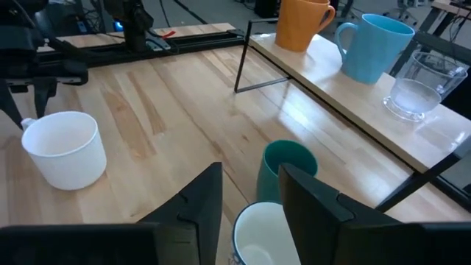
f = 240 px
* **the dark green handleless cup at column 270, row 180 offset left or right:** 1.5 inches right
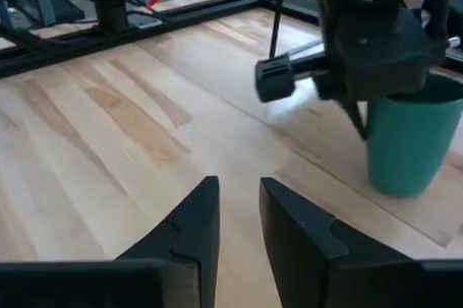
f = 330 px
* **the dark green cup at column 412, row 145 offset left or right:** 6.0 inches right
